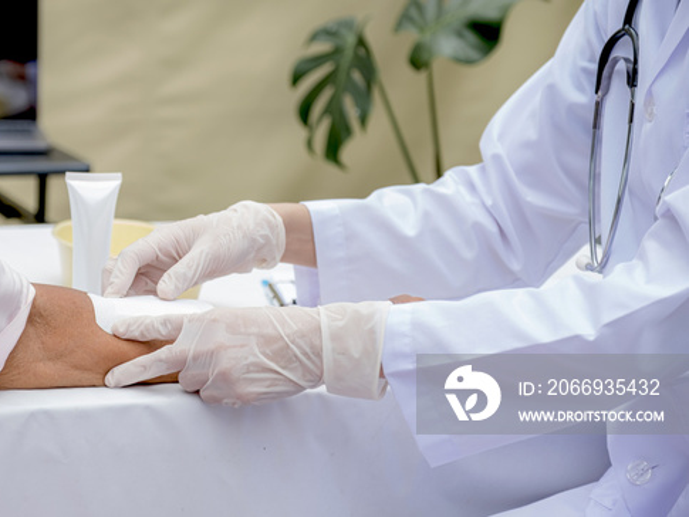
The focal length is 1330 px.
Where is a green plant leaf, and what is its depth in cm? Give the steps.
Position in the image: (335, 84)
Endpoints: (328, 159), (343, 19)
Span in pixels = √((343 − 328)² + (159 − 19)²) = 141 px
Real span ≈ 22.2 cm
Distance from the camera = focal length × real span / span in pixels = 1330 × 22.2 / 141 = 209.4 cm
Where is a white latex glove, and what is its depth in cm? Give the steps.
Position in the image: (262, 350)
Endpoints: (105, 378), (381, 347)
Span in pixels = √((381 − 105)² + (378 − 347)²) = 278 px
Real span ≈ 22.6 cm
Distance from the camera = focal length × real span / span in pixels = 1330 × 22.6 / 278 = 108.1 cm
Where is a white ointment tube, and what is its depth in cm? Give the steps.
Position in the image: (91, 225)
Endpoints: (87, 291), (95, 173)
Span in pixels = √((95 − 87)² + (291 − 173)²) = 118 px
Real span ≈ 10.7 cm
Distance from the camera = focal length × real span / span in pixels = 1330 × 10.7 / 118 = 120.6 cm
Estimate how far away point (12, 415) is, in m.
1.042
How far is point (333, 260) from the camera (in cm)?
129.8
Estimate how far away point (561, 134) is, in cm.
130.6
